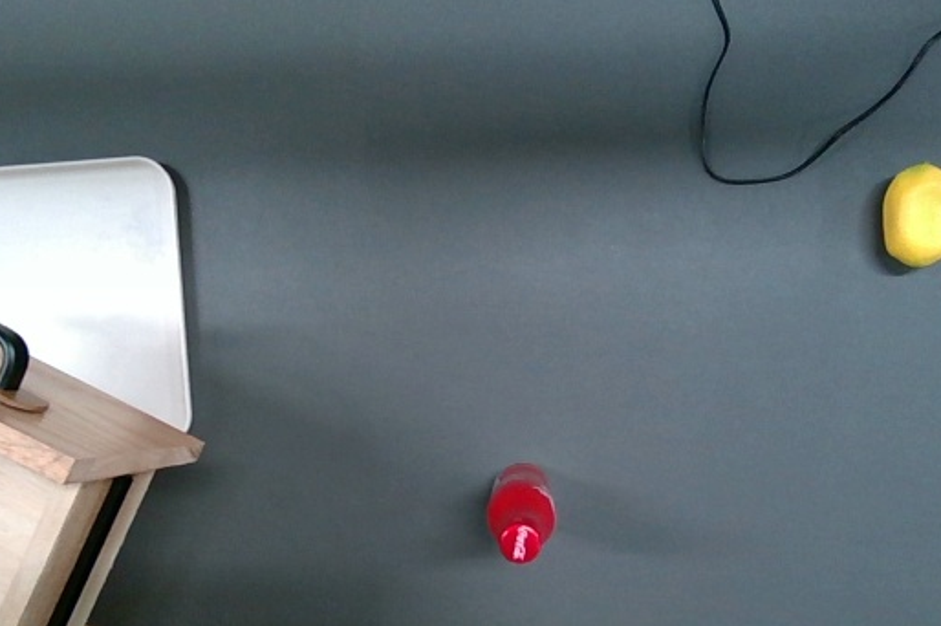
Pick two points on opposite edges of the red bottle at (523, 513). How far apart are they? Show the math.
True size ≈ 4.9 cm
Opposite edges: (487, 513), (555, 513)
Apparent size = 555 - 487 = 68 px
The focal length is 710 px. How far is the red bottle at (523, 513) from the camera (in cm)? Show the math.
Depth = focal length · true size / apparent size = 710 · 4.9 / 68 = 51.2 cm
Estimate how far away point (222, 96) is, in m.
0.634
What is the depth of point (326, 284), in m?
0.640
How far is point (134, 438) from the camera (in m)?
0.434
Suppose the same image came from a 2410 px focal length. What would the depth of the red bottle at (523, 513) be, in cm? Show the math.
Depth = focal length · true size / apparent size = 2410 · 4.9 / 68 = 173.7 cm
